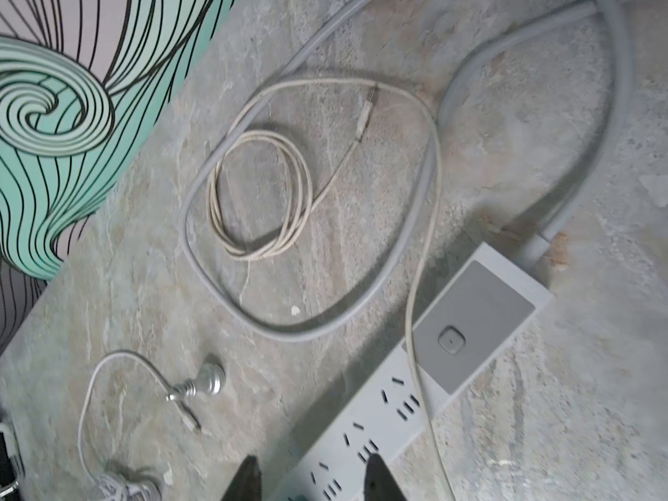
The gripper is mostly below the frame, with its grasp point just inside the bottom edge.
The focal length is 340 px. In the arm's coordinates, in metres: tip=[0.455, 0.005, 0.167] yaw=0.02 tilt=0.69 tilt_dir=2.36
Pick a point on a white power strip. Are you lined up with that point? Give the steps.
White power strip: at (490, 299)
Going straight down, the gripper lands at: (413, 369)
Error right in the image ~ 0.041 m
Error up in the image ~ 0.041 m
Image right, in the arm's axes = (cos(yaw), sin(yaw)) = (cos(0.02), sin(0.02)) = (1.000, 0.020)
Image up, in the arm's axes = (-sin(yaw), cos(yaw)) = (-0.020, 1.000)
Move = error right * image right + error up * image up = 0.041 * (1.000, 0.020) + 0.041 * (-0.020, 1.000) = (0.040, 0.042) m
New position = tip + move = (0.455, 0.005) + (0.040, 0.042) = (0.495, 0.047) m
Distance to move = sqrt(0.040**2 + 0.042**2) = 0.058 m
Lined up (within 0.02 m)? 0.058 >= 0.02, so no
